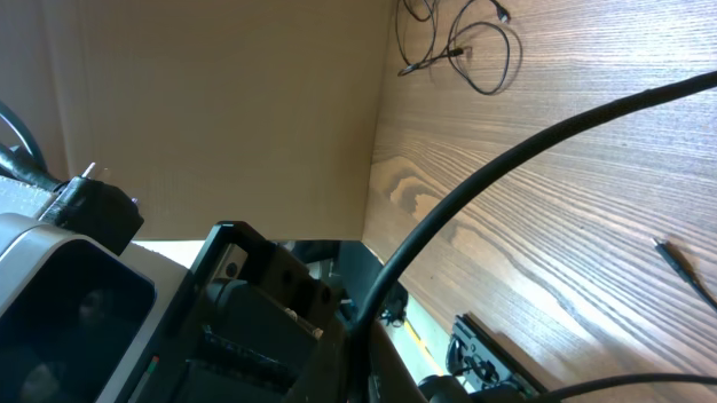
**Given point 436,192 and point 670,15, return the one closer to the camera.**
point 670,15

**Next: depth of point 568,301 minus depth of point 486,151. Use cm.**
-11.4

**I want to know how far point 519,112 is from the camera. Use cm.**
46.1

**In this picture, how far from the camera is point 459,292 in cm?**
57.4

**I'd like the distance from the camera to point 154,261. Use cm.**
12.7

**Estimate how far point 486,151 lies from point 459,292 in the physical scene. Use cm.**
21.9

